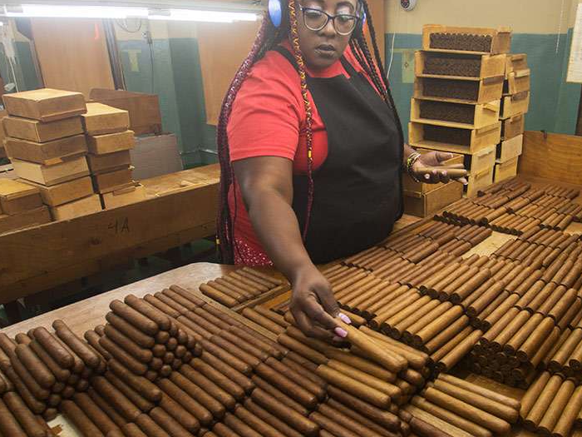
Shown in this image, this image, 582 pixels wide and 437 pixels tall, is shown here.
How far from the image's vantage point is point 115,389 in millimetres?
1914

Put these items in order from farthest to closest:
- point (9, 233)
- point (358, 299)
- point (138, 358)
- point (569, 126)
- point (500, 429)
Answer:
point (569, 126)
point (9, 233)
point (358, 299)
point (138, 358)
point (500, 429)

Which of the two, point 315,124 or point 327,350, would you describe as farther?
point 315,124

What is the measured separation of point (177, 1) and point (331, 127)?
2.84 meters

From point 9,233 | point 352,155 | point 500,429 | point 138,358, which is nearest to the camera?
point 500,429

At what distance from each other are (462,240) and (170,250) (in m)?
3.32

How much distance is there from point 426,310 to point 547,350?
50cm

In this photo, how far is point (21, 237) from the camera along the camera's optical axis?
401 centimetres

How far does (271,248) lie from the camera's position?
235cm

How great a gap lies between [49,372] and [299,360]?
0.97 m

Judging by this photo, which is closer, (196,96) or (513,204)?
(513,204)

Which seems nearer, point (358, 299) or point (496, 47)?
point (358, 299)

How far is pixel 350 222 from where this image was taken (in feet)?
9.70

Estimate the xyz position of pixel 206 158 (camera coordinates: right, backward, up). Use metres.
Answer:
(-2.06, -12.34, 1.44)

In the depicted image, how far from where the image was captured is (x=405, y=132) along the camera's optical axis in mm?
8560

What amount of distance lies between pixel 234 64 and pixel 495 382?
31.2 ft

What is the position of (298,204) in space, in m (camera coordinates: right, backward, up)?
(0.04, -2.83, 0.08)

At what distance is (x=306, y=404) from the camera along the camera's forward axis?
1.81 meters

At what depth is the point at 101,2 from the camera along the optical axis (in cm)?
411

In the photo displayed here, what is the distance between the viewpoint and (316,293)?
6.92 ft

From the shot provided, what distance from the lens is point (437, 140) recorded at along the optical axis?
4781mm

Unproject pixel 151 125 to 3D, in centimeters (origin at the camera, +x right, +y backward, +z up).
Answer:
(-238, -867, 158)

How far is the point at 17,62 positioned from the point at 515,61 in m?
13.8
